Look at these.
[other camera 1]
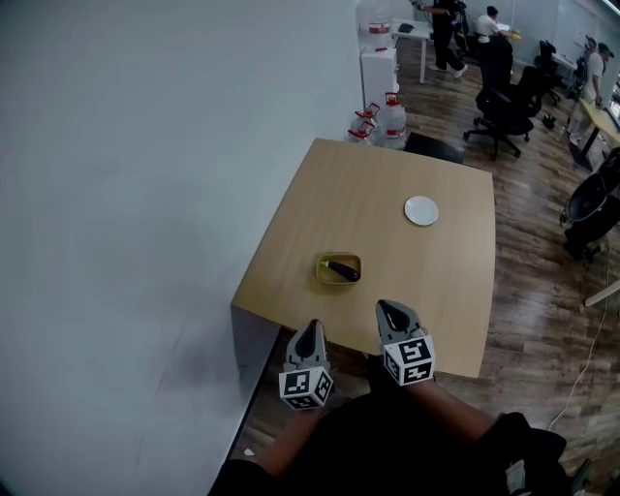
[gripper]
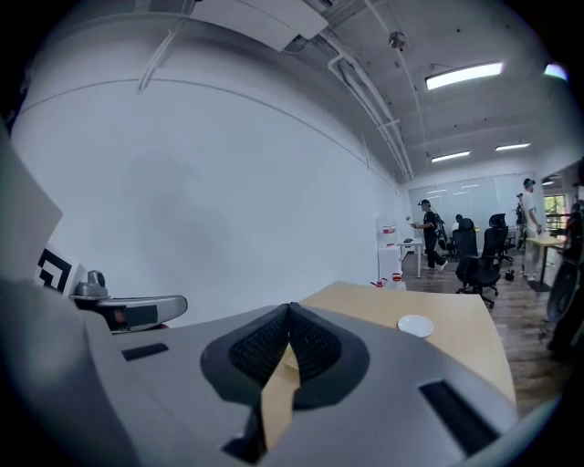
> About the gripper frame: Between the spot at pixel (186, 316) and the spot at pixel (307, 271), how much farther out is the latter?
43.9 cm
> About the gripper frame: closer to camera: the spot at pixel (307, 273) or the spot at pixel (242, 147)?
the spot at pixel (242, 147)
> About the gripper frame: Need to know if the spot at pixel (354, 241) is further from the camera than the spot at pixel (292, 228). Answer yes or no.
yes
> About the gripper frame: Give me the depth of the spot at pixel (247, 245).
62.9 cm
